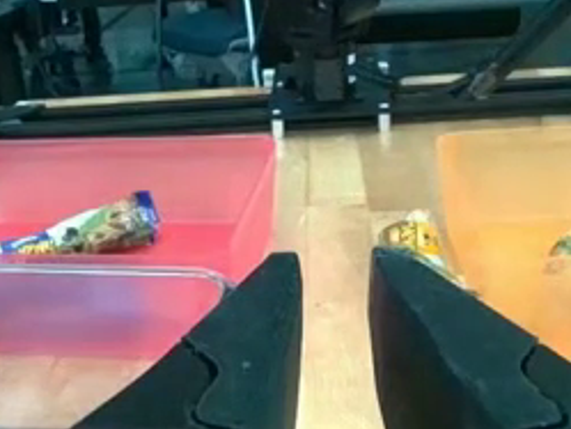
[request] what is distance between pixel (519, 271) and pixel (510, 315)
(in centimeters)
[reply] 2.7 cm
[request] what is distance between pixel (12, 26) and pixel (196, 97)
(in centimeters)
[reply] 104.3 cm
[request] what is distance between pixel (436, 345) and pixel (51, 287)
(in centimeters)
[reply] 35.7 cm
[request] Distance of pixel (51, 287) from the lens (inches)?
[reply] 15.8 in
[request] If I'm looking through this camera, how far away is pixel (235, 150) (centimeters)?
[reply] 54.9 cm
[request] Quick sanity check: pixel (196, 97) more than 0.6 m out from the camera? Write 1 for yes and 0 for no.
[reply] 1
